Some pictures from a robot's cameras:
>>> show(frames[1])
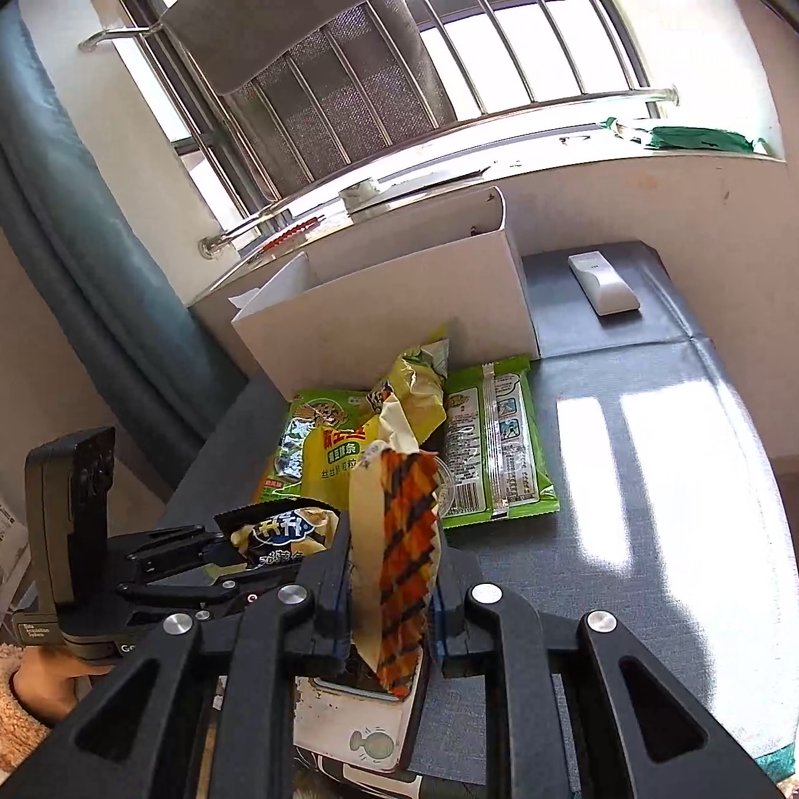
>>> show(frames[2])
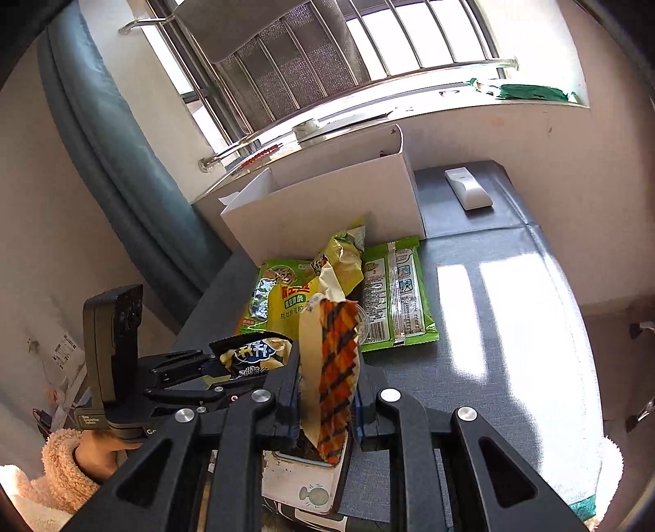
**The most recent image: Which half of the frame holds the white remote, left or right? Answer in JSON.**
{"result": "right"}

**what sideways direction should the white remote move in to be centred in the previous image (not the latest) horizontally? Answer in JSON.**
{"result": "left"}

